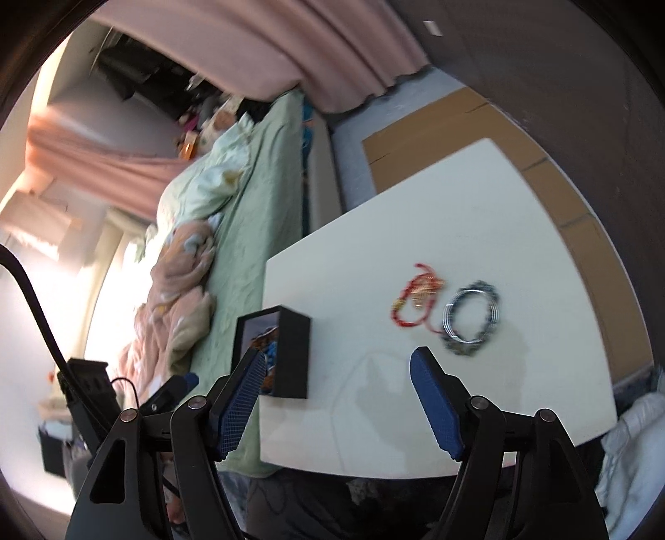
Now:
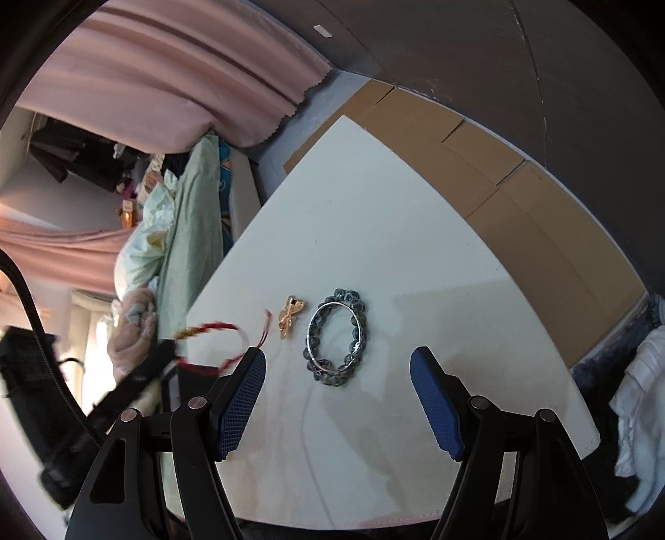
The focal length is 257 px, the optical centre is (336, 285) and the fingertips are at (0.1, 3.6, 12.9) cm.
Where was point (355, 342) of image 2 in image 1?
[488, 324]
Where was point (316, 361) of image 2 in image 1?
[451, 332]
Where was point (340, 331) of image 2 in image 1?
[474, 313]
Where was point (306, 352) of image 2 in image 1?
[444, 324]
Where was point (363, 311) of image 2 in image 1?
[497, 303]
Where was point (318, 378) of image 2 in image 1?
[449, 345]
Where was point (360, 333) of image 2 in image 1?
[493, 318]
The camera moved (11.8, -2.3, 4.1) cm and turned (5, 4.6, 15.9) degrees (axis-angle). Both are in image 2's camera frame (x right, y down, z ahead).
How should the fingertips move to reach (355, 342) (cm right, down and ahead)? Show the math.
Match in image 1: (488, 324)
Lens distortion: too large to triangulate
Estimated depth ≈ 17.3 cm
Right of the camera = (x - centre x) * depth / focal length = (355 - 336) * 17.3 / 257 = 1.3 cm
Down from the camera = (y - centre y) * depth / focal length = (342 - 285) * 17.3 / 257 = 3.8 cm
Offset = (right, down, depth) - fingertips = (1.3, 3.8, 17.3) - (0.1, 3.6, 12.9) = (1.2, 0.2, 4.4) cm
Would closing now pinch that exact spot? no
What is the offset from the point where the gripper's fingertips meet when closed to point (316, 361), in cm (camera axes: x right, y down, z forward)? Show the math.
Match in image 1: (451, 332)
Lens distortion: too large to triangulate
Estimated depth ≈ 19.1 cm
Right of the camera ≈ -1.5 cm
Down from the camera ≈ 5.9 cm
Offset = (right, down, depth) - fingertips = (-1.5, 5.9, 19.1) - (0.1, 3.6, 12.9) = (-1.6, 2.3, 6.2) cm
Would closing now pinch that exact spot? no
